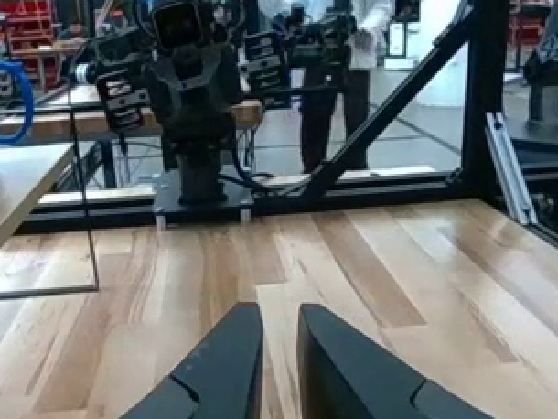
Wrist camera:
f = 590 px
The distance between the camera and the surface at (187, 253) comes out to 0.69 m.
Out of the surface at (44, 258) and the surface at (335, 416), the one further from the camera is the surface at (44, 258).
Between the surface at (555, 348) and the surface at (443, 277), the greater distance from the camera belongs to the surface at (443, 277).
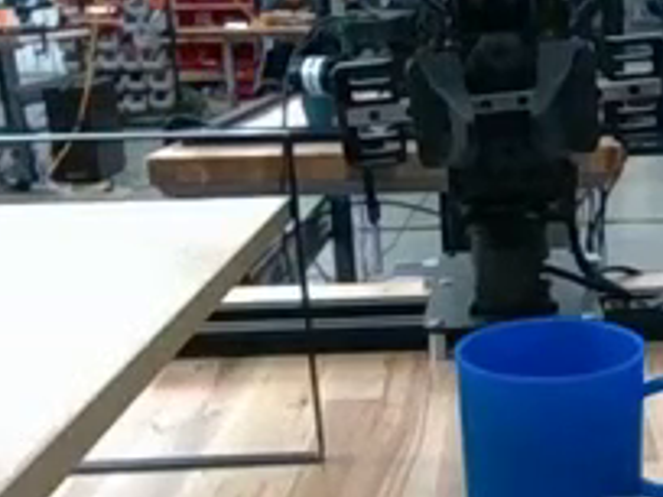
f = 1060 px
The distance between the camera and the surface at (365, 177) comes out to 1.95 m.
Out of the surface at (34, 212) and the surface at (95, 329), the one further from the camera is the surface at (34, 212).
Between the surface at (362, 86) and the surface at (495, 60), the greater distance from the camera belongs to the surface at (362, 86).
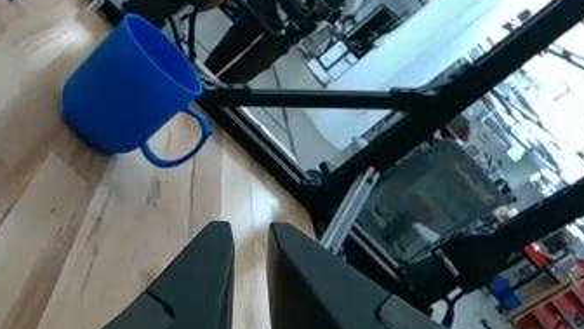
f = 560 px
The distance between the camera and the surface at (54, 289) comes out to 0.31 m.
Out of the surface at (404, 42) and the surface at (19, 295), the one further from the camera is the surface at (404, 42).
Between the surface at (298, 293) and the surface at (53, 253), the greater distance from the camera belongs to the surface at (53, 253).
